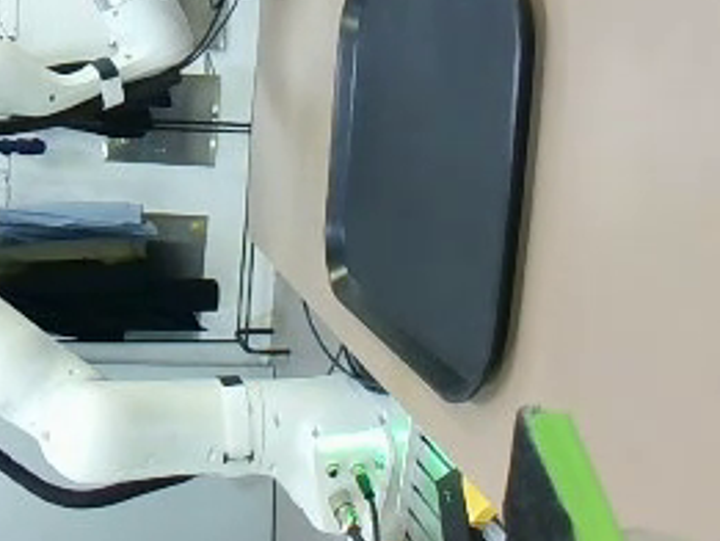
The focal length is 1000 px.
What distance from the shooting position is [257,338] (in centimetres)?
454.8

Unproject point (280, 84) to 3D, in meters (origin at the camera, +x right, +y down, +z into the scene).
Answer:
(-0.087, -0.206, 1.095)

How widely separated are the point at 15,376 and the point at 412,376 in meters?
0.504

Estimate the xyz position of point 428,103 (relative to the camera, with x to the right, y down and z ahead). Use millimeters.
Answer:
(47, -109, 656)

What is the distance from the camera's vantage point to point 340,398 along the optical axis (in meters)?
1.110

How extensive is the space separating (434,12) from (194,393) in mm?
569

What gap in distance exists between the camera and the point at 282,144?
107.2 cm

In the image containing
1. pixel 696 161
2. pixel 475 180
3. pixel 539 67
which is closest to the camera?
pixel 696 161

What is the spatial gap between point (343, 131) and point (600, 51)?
0.385 meters

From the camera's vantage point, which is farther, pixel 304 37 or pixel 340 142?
pixel 304 37

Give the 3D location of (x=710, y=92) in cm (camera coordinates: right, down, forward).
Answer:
(14.1, -6.7, 37.9)

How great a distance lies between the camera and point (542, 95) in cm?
51.2

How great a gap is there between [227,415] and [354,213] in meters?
0.350

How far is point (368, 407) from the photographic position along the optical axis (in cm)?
110.9

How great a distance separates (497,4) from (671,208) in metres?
0.195

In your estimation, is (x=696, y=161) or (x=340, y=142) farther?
(x=340, y=142)

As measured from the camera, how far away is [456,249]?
2.000ft

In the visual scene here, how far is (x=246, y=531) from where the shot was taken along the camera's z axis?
15.453ft

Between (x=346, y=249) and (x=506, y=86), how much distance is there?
1.019 feet

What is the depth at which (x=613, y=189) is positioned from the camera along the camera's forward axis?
45.1 cm

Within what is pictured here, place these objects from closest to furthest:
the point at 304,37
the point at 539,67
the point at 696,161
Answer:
the point at 696,161 < the point at 539,67 < the point at 304,37

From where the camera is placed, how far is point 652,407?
41.6 cm
